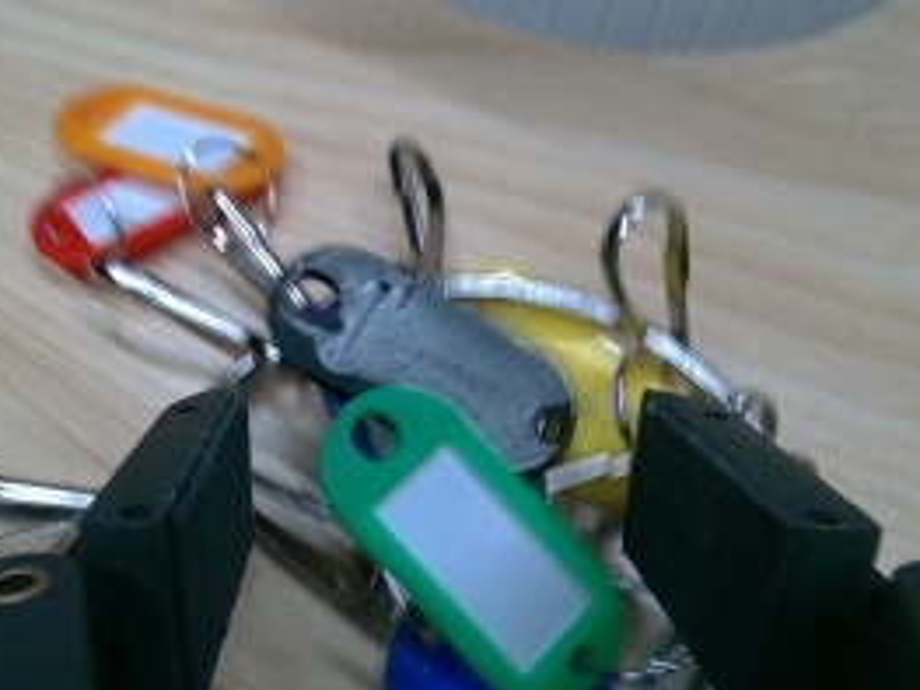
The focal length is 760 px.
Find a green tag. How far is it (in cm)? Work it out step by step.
Position in the image: (446, 516)
Edges: (340, 416), (603, 679)
Size in pixels = √((603 - 340)² + (679 - 416)²) = 372 px
Real size ≈ 4.7 cm
Depth = focal length × real size / size in pixels = 760 × 4.7 / 372 = 9.6 cm
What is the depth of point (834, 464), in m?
0.120
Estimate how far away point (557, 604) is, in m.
0.095
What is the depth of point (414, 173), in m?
0.144
